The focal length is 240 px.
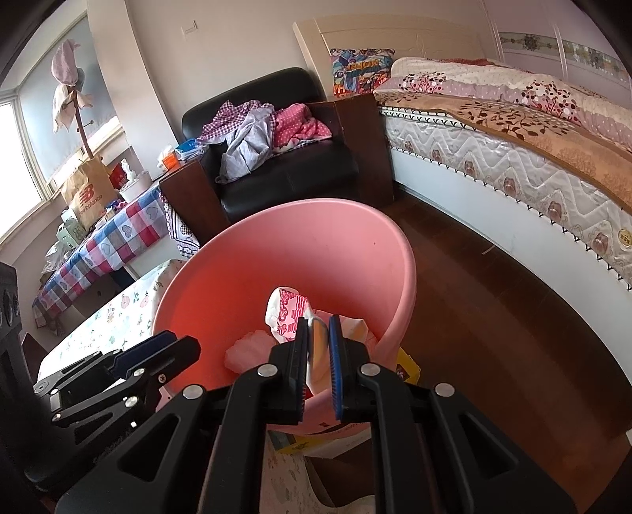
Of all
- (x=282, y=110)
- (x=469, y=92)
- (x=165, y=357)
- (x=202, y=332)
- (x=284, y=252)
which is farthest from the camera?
(x=282, y=110)

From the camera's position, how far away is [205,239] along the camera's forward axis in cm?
90.2

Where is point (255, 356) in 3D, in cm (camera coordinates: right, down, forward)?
(-6.6, 10.2, 24.1)

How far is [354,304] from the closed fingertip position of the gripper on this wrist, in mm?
172

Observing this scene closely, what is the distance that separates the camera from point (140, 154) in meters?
1.089

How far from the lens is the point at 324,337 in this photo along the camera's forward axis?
0.113m

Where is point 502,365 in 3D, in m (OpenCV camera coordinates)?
(0.494, 0.281, 0.463)

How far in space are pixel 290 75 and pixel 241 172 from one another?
2.544ft

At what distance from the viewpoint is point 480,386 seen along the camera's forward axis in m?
0.453

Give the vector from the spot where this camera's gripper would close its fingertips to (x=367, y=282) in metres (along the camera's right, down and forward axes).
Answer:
(0.053, -0.013, 0.130)

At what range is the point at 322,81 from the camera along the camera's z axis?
3.848 feet

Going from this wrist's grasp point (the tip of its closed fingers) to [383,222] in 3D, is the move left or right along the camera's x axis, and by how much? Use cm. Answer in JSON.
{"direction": "right", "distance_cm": 5.2}

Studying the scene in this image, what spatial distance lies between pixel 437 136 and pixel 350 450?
94.1 centimetres

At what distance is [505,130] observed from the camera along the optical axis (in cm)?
39.7

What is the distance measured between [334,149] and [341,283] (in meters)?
0.801

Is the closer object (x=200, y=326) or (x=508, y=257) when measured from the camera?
(x=200, y=326)

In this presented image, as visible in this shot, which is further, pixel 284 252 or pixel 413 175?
pixel 413 175

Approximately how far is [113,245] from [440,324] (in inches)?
50.31

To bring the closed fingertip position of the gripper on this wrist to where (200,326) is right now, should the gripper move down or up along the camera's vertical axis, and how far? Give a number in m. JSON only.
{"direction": "down", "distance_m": 0.032}

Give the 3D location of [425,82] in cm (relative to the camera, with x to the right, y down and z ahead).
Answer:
(46.8, -77.2, 76.5)

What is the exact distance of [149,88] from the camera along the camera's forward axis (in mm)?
898

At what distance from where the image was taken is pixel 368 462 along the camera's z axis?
0.405 metres

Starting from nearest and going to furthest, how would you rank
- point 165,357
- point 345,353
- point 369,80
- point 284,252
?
point 345,353, point 165,357, point 284,252, point 369,80

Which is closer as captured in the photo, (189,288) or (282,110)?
(189,288)

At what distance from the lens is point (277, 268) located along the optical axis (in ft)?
0.945

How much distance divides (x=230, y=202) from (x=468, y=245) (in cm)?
91.3

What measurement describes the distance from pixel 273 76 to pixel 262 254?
1364 mm
